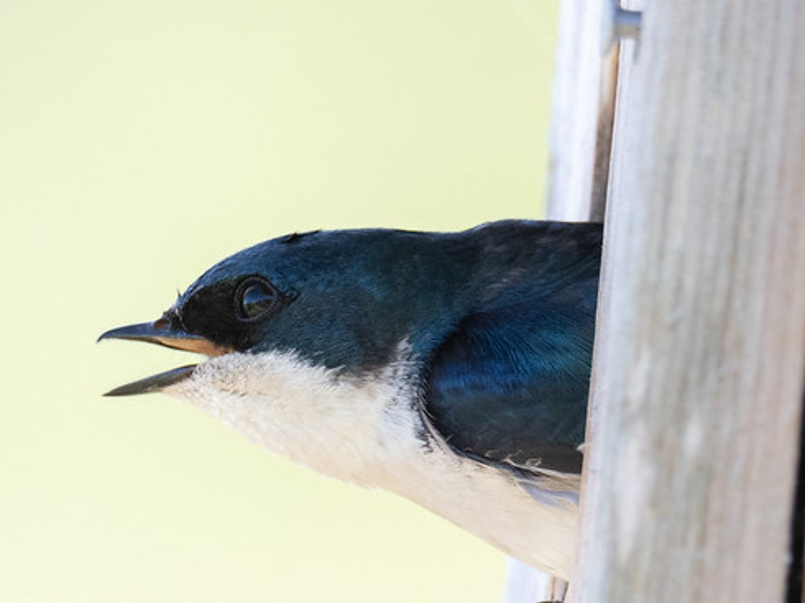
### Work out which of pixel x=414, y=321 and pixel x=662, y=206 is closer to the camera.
pixel x=662, y=206

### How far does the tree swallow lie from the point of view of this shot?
~267 mm

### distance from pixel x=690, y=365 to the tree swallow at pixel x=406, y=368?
~86 mm

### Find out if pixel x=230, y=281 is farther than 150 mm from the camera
yes

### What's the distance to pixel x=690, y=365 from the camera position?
~187 mm

